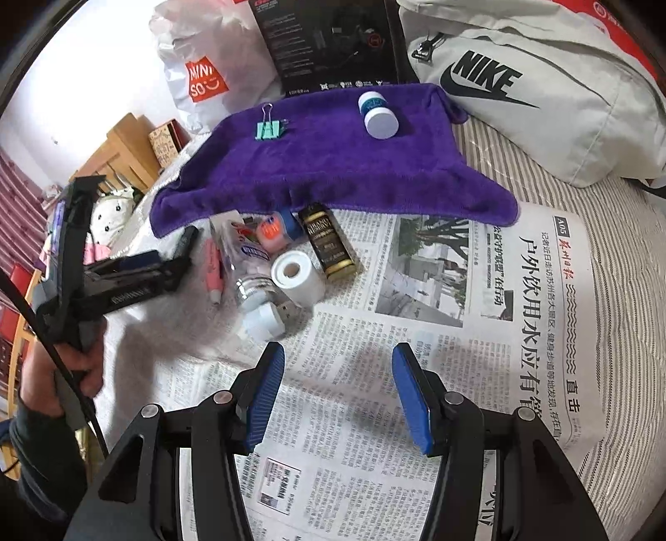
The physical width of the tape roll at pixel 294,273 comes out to 1.0 inches.
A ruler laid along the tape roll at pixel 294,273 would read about 1.6 inches.
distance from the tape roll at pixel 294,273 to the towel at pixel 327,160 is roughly 5.9 inches
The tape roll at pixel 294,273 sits 6.8 inches from the camera.
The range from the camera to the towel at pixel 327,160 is 9.9 inches.
